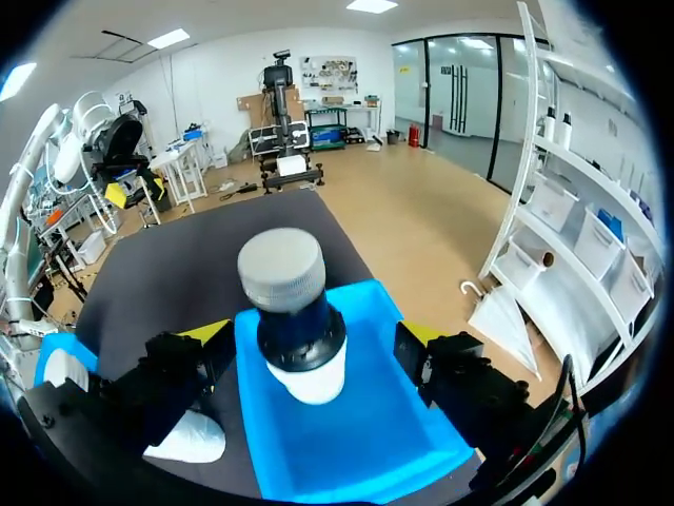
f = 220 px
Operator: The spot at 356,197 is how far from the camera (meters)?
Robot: 2.25 m.
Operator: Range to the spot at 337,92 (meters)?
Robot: 3.58 m.
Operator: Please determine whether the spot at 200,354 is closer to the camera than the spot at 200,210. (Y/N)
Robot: Y.
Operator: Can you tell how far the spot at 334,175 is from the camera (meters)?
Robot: 2.71 m.
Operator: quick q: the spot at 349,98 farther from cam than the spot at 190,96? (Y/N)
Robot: Y.
